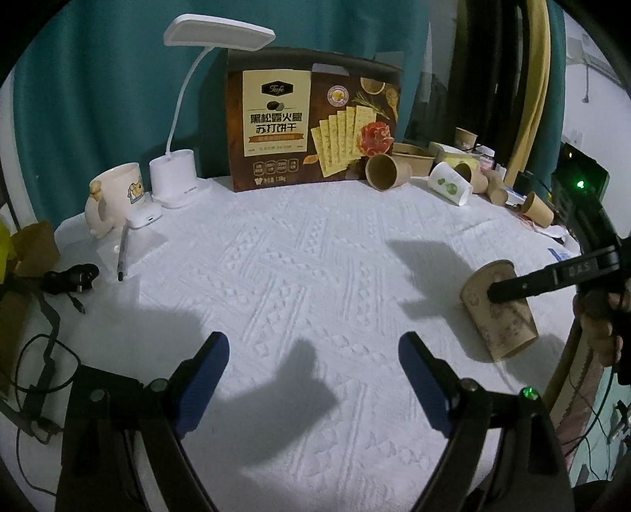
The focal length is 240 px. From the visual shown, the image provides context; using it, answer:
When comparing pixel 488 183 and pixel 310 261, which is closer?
pixel 310 261

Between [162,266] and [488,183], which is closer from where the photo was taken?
[162,266]

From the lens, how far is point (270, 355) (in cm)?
18.2

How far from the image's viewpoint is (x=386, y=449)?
0.13 meters

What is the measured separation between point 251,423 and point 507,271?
0.834 feet

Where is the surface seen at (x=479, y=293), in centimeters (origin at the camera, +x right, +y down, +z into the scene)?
(16.3, 2.5, 19.6)

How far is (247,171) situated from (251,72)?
17.4 cm

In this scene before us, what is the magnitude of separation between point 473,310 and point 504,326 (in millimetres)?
43

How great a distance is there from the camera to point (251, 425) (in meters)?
0.14

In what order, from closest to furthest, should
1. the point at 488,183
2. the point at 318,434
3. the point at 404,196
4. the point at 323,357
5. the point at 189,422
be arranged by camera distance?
1. the point at 189,422
2. the point at 318,434
3. the point at 323,357
4. the point at 404,196
5. the point at 488,183

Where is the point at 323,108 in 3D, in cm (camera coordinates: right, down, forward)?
(1.8, -27.3, 35.0)

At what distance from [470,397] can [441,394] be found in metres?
0.01

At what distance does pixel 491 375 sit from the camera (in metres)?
0.17

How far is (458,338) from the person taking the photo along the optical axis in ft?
0.66

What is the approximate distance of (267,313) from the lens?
0.21 metres

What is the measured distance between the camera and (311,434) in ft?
0.45

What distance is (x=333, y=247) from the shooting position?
0.968ft

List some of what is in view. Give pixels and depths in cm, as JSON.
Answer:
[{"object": "cup", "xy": [499, 310], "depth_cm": 17.1}, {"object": "cream mug", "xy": [114, 196], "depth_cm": 26.9}, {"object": "pen", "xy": [122, 253], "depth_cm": 24.4}, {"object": "white desk lamp", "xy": [177, 177], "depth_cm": 35.2}, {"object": "cracker box", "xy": [311, 117], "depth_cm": 35.6}]
